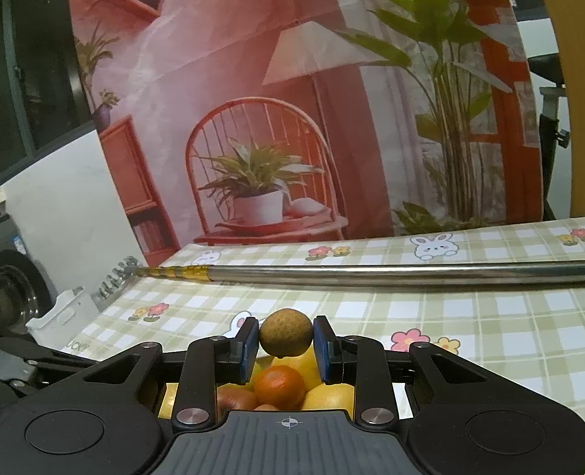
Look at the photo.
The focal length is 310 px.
Please report the distance between the lens and the point at (504,311). Report lengths in cm. Answer in JSON. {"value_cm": 29.9}
What's the camera's distance to the small brown fruit at (285,337) in cm? Answer in JSON. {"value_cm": 13.9}
Between the point at (89,189) and the point at (190,450), which is nearer the lens? Answer in JSON. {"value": "point at (190,450)"}
What's the distance from my viewpoint to the point at (438,73) in cm? Answer in JSON. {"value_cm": 57.3}
Need depth of the point at (286,48) from the camera. Report lengths in cm. Answer in JSON. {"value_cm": 64.5}
How far apart are the point at (286,48) and the small brown fruit at (285,337) in real space, point to point in cm? Answer in JSON. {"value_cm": 70.4}
What's the distance from my viewpoint to the point at (20,235) in cm? Answer in JSON. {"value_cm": 124.2}
Range to the point at (500,196) in cm? Answer in JSON. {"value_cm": 63.7}
